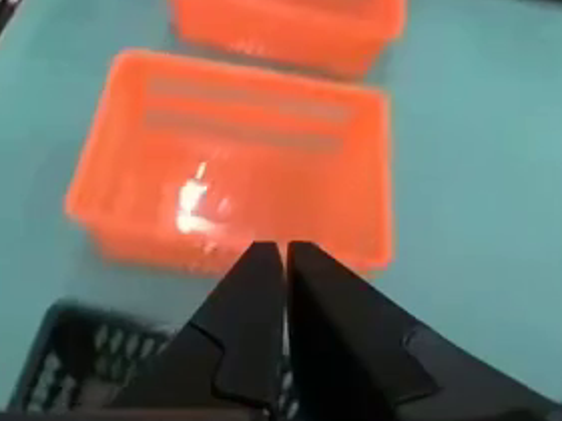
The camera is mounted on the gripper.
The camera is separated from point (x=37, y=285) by 32 centimeters.
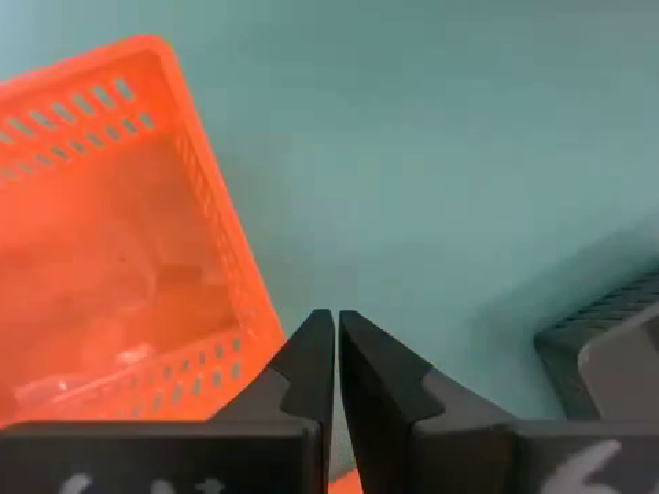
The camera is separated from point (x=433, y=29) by 21 centimeters.
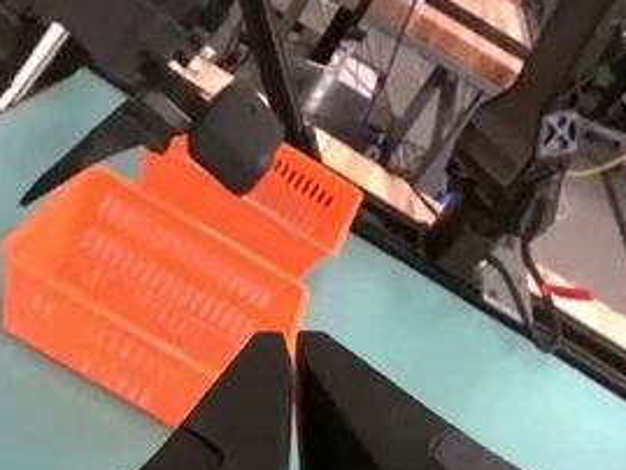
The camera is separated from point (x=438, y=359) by 56 centimeters.
